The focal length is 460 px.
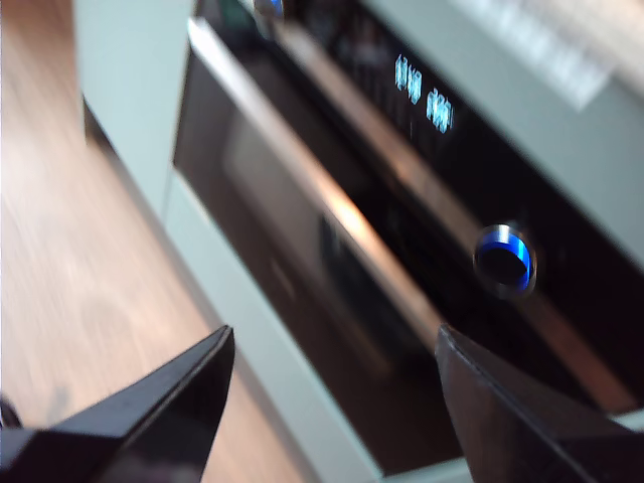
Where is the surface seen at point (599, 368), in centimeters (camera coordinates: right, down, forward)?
(20.0, 9.4, 34.0)

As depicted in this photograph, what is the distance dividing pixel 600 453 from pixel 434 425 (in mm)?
473

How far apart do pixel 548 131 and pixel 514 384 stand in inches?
10.30

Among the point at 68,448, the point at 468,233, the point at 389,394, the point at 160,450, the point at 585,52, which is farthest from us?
the point at 389,394

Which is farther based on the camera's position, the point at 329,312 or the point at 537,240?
the point at 329,312

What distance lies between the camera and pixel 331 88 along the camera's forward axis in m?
0.454

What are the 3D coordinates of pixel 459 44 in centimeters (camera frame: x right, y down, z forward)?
(9.6, -14.4, 33.6)

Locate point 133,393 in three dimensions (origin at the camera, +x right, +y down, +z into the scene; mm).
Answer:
(-38, 30, 91)

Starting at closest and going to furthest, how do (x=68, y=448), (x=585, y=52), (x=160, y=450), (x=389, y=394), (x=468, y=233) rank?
(x=68, y=448)
(x=160, y=450)
(x=585, y=52)
(x=468, y=233)
(x=389, y=394)

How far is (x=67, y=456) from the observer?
0.062 meters

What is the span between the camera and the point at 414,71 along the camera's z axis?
37.6cm

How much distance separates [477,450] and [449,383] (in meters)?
0.018

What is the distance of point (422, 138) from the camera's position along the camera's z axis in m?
0.393

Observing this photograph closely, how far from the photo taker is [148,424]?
0.269ft

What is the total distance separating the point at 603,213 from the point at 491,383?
10.05 inches

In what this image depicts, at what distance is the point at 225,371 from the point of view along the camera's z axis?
0.121 m

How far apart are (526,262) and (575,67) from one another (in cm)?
14.0

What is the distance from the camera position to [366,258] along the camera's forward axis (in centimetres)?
47.0

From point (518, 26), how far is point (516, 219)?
0.444ft

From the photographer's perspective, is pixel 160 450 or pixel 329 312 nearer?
pixel 160 450

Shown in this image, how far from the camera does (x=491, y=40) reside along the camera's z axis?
0.317 m

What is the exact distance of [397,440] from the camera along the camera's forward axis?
1.848 ft
